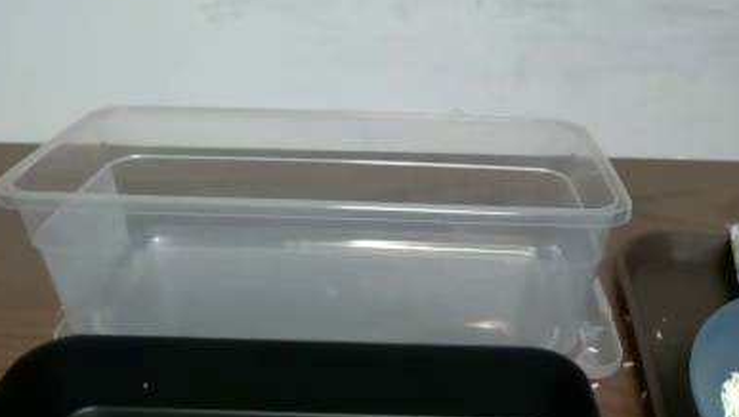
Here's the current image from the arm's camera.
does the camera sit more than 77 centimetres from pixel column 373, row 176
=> no
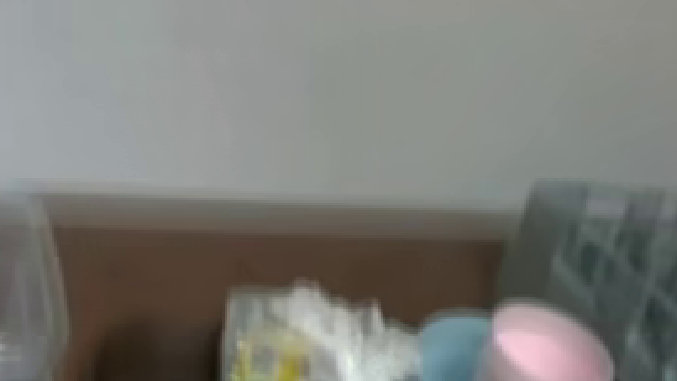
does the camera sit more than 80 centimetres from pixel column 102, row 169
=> no
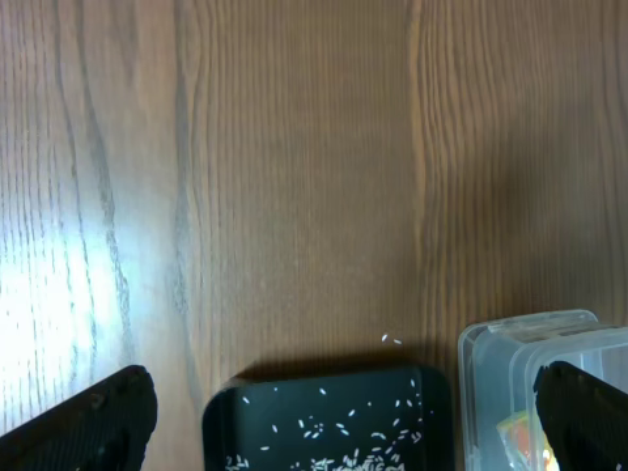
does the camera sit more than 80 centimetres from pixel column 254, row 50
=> no
